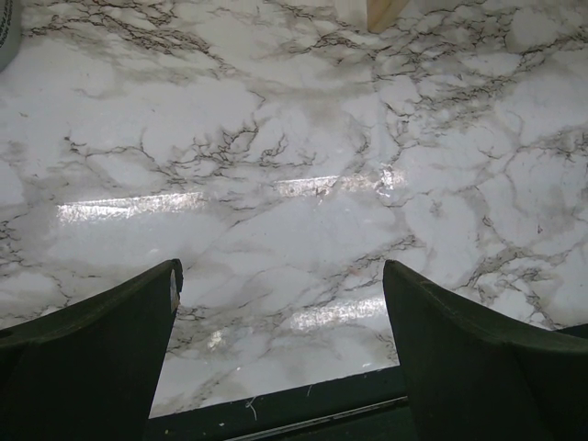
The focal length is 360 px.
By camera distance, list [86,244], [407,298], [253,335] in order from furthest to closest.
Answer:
1. [253,335]
2. [86,244]
3. [407,298]

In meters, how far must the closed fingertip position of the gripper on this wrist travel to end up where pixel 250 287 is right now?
0.158

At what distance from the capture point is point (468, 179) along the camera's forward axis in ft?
1.191

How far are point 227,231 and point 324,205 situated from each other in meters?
0.089

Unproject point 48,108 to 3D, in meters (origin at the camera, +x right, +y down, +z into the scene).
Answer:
(-0.188, -0.088, 0.269)

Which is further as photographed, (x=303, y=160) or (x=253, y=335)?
(x=303, y=160)

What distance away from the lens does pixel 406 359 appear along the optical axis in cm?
12.0

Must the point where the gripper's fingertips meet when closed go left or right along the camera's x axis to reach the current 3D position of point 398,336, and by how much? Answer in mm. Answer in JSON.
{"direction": "right", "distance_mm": 43}

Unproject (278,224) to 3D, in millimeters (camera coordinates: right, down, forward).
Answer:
(-15, 0, 310)

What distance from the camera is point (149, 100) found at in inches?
11.35

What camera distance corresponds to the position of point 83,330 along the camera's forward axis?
0.271ft

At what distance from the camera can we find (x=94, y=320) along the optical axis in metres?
0.088

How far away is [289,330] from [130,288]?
213mm

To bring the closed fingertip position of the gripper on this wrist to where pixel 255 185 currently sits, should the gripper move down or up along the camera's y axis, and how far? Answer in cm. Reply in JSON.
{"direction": "up", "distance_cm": 5.3}

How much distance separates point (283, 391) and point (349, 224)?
0.155m

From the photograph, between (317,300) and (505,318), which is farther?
(317,300)

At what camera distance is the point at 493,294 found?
0.363m

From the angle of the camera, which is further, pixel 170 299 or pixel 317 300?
pixel 317 300

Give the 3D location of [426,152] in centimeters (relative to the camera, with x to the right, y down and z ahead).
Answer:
(12.8, -7.2, 35.2)

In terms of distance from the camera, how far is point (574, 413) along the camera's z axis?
52 millimetres

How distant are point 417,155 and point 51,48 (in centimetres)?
32.2

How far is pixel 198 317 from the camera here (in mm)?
289

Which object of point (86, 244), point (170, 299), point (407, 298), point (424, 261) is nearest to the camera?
point (407, 298)

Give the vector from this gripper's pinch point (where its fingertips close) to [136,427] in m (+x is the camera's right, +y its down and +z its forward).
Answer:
(-0.043, 0.043, -0.040)

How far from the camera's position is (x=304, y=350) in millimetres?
309

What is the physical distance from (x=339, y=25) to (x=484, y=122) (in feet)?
0.589

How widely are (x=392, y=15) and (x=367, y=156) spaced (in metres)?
0.127
